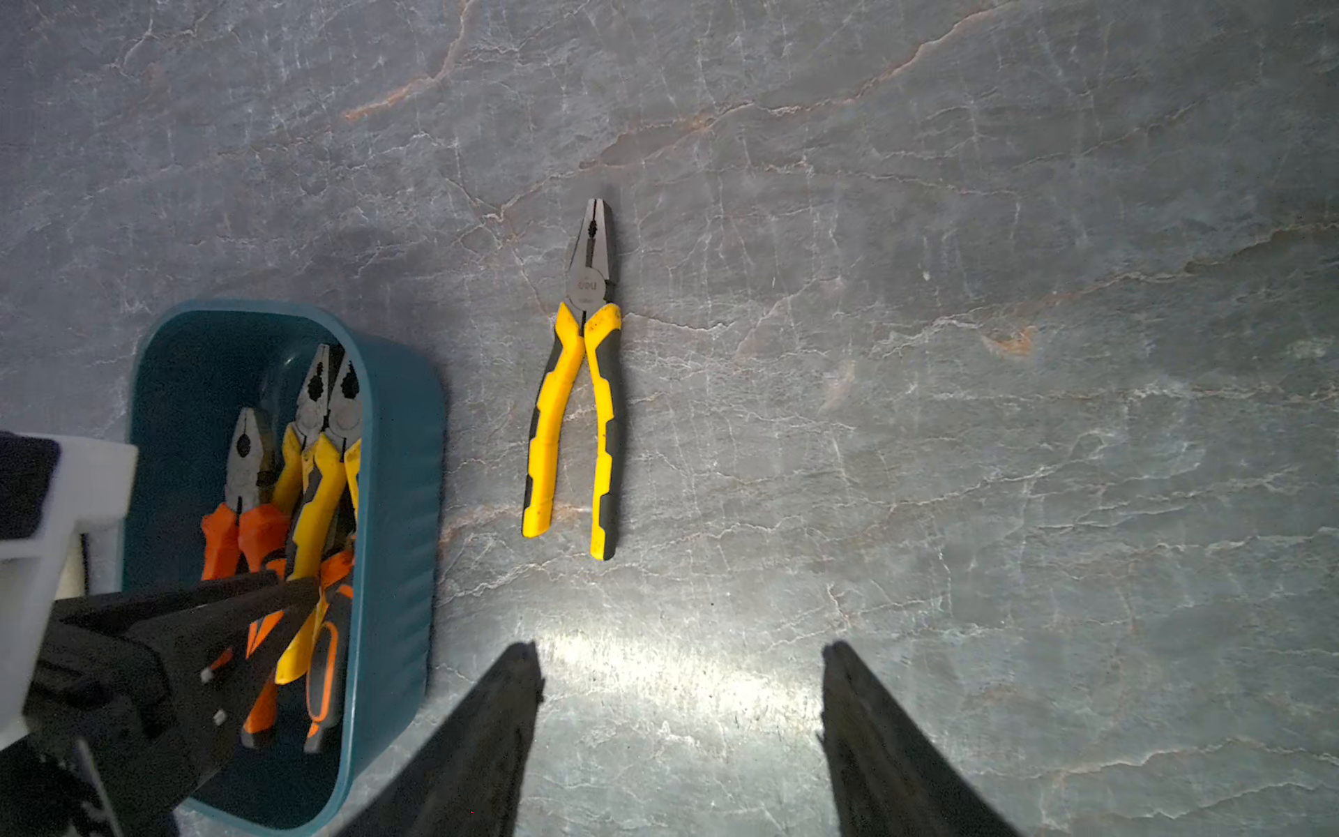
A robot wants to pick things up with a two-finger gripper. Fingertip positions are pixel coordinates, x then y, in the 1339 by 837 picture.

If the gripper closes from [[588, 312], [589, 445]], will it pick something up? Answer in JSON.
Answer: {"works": false, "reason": "too_narrow"}

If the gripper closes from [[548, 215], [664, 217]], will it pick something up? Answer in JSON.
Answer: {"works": false, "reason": "off_balance"}

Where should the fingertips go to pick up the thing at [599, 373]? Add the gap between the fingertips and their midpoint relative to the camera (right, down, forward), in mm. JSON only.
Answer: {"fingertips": [[533, 372], [647, 385]], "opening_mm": 68, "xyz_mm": [-46, -14, 257]}

